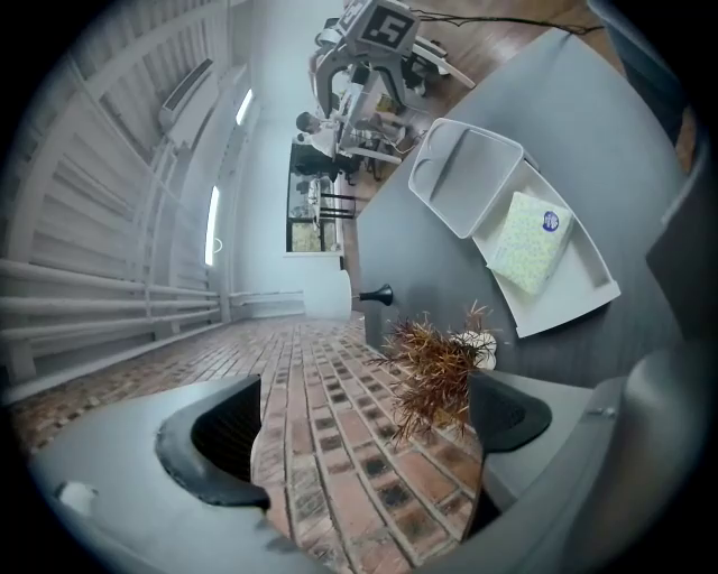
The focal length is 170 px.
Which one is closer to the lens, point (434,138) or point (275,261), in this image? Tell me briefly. Point (434,138), it seems.
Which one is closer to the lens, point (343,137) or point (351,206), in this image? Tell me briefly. Point (343,137), it seems.
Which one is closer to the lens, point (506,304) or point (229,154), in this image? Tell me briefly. Point (506,304), it seems.
